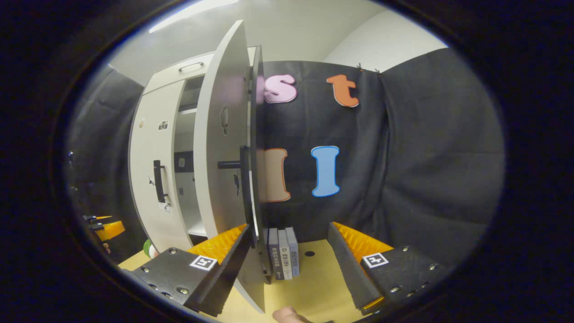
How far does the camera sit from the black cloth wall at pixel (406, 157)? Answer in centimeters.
65.7 centimeters

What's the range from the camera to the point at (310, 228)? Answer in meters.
0.807 meters

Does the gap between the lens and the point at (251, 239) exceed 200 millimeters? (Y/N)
N

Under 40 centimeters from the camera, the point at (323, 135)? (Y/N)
N

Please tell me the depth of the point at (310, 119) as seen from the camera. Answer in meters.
0.786 meters

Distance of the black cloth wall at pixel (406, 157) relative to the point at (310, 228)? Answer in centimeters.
76.9 centimeters

